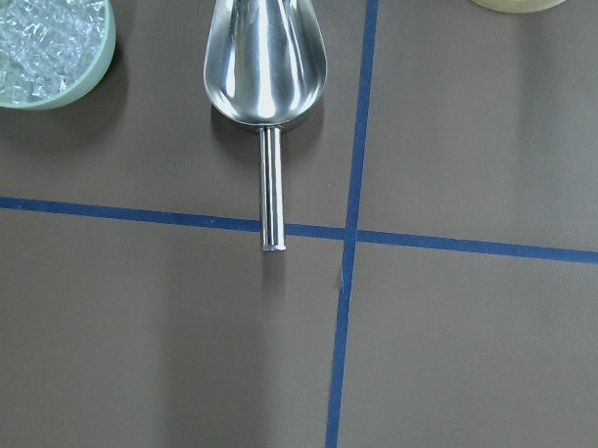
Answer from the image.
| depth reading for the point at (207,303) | 38.5 centimeters. |
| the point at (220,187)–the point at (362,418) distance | 22.8 centimeters. |
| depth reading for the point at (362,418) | 37.8 centimeters. |
